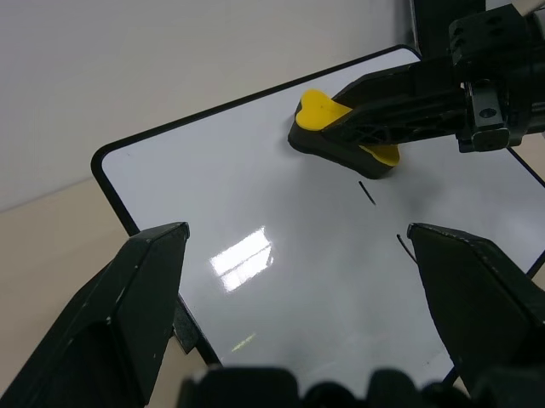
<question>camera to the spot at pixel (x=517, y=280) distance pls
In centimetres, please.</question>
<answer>7 centimetres</answer>
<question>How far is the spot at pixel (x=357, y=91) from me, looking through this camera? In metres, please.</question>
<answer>0.20 metres</answer>
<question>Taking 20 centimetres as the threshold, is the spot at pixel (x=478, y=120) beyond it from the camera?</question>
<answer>no</answer>
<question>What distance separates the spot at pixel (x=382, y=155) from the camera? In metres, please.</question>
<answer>0.20 metres</answer>
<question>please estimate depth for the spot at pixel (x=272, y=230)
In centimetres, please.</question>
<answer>18 centimetres</answer>
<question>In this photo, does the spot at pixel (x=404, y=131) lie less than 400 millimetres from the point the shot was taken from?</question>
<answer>yes</answer>
